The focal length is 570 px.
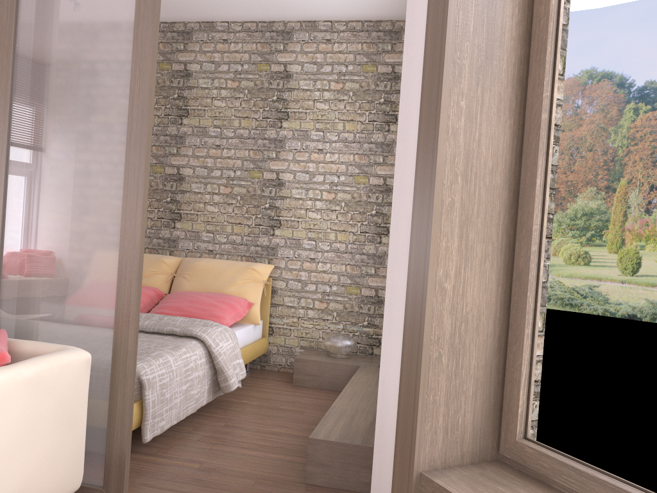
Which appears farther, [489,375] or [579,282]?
[489,375]

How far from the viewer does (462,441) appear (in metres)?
2.06

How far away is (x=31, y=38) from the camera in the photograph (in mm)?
2575

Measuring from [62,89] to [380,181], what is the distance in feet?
9.96

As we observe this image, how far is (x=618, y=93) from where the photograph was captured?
179 cm

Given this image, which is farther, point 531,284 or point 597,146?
point 531,284

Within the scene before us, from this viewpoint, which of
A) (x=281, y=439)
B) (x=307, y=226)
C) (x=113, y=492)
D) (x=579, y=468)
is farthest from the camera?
(x=307, y=226)

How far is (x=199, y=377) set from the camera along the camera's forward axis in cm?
370

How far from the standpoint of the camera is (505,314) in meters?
2.13

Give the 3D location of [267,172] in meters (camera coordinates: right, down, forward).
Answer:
(-0.57, -0.69, 5.30)

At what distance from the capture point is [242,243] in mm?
5354

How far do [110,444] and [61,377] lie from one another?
0.51 m

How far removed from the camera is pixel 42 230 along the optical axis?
256cm

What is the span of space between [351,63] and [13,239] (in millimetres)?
3436

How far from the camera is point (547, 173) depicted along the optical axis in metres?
2.02

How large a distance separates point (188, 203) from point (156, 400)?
2.67 m

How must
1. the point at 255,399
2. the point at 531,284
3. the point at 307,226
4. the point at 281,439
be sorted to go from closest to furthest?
the point at 531,284 → the point at 281,439 → the point at 255,399 → the point at 307,226

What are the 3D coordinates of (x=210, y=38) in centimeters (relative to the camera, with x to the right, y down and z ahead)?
(-112, -198, 542)

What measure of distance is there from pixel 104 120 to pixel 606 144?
78.9 inches

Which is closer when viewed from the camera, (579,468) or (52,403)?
(579,468)

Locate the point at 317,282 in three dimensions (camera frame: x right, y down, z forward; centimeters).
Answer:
(-10, 33, 520)

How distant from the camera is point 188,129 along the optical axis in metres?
5.46

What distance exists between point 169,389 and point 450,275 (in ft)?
6.62
